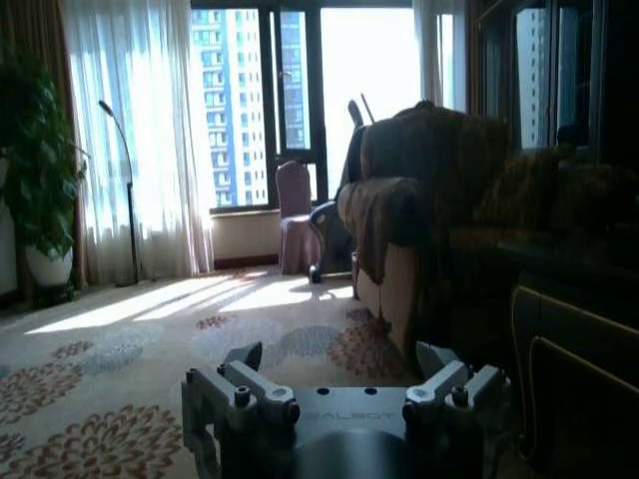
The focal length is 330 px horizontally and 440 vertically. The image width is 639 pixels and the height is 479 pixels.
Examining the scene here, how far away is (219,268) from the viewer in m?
3.748

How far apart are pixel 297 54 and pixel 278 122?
2.103 ft

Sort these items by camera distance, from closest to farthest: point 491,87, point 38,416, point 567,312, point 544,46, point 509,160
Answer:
1. point 567,312
2. point 38,416
3. point 509,160
4. point 544,46
5. point 491,87

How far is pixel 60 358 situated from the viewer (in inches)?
73.67

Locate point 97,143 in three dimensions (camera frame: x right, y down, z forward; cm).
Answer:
(-234.3, -80.6, 336.2)

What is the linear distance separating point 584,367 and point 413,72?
378.4 cm

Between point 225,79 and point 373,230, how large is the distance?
9.912ft

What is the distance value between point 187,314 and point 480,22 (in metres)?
3.841

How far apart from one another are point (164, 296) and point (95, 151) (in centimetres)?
153.3

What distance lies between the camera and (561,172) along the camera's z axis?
1573 mm

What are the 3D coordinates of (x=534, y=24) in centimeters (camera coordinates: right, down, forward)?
(203.3, -158.7, 306.4)

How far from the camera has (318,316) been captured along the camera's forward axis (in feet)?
7.251

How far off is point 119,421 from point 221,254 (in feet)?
8.215

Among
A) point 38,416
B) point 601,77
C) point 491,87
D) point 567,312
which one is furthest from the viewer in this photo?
point 491,87

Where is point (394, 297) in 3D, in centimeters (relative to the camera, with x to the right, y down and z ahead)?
(32.4, 17.3, 144.2)

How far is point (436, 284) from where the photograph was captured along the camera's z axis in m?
1.369

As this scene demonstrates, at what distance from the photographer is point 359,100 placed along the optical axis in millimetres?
3100

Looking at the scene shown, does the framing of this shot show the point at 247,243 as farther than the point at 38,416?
Yes

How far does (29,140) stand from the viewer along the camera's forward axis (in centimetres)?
264.5

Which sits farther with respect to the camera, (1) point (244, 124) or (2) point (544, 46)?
(1) point (244, 124)

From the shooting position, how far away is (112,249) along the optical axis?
135.92 inches

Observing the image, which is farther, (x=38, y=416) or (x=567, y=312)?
(x=38, y=416)

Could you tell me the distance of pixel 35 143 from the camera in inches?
105.11
